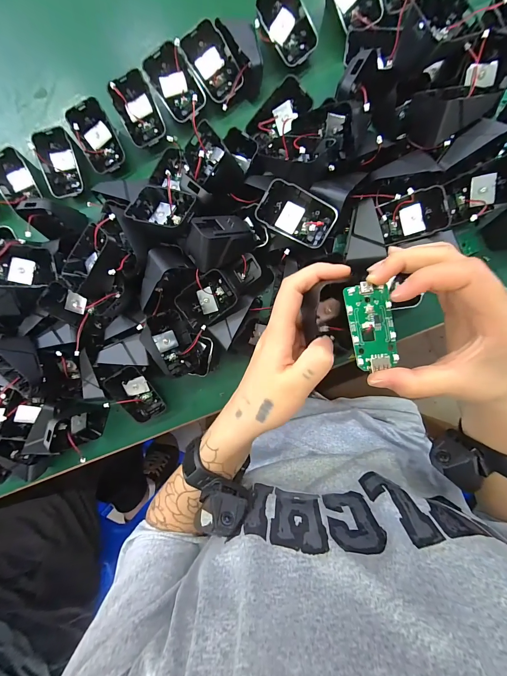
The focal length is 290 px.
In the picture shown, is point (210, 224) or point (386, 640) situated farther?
point (210, 224)

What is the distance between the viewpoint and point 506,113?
27.9cm

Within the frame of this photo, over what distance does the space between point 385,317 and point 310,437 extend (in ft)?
0.718

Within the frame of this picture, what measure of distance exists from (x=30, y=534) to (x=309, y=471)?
46.1 cm

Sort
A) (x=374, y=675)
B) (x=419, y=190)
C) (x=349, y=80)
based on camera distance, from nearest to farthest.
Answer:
(x=374, y=675), (x=349, y=80), (x=419, y=190)

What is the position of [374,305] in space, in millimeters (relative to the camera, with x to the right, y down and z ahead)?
(86, -23, 204)

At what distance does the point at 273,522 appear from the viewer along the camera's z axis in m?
0.234

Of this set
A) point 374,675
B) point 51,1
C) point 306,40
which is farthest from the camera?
point 51,1

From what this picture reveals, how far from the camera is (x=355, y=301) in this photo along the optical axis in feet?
0.667

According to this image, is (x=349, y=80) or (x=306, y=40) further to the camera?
(x=306, y=40)

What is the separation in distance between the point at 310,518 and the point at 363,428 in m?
0.176

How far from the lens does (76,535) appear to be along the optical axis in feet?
1.657

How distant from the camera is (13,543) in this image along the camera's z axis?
17.10 inches

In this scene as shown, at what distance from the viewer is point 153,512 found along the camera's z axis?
1.013 ft

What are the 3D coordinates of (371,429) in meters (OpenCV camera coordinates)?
(0.157, 0.122, 0.379)

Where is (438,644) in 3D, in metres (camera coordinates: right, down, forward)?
(0.096, 0.158, 0.148)

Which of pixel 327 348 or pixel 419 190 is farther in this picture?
pixel 419 190

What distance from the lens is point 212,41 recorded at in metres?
0.315

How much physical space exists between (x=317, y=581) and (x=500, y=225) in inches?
14.02

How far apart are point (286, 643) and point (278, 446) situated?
0.679 ft

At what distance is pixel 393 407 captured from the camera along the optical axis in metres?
0.409

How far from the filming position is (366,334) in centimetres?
20.0

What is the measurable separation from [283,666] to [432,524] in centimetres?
14.1
